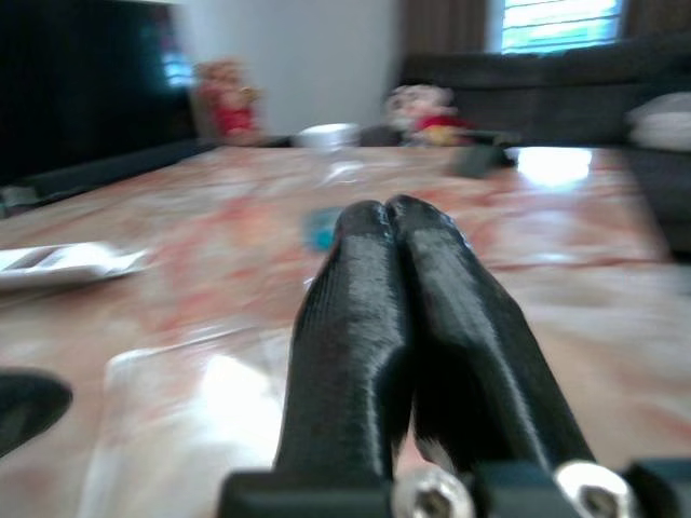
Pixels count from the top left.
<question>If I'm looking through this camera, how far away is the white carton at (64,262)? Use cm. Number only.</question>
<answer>38.9</answer>
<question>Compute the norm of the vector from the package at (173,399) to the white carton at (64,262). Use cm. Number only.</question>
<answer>21.2</answer>
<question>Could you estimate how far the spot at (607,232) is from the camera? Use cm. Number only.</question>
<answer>43.5</answer>
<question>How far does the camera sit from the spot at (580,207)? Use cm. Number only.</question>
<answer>50.4</answer>
